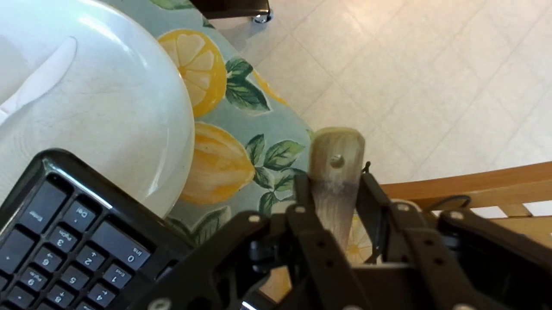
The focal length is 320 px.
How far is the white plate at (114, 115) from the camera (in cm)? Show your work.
Physical size ~ 13.0 cm
Opposite edges: (23, 108), (191, 108)
Size in pixels = 191 - 23 = 168 px
Distance from the camera = focal length * physical size / size in pixels = 320 * 13.0 / 168 = 24.8 cm
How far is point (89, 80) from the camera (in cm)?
25.9
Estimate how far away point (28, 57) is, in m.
0.250
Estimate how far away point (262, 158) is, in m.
0.292
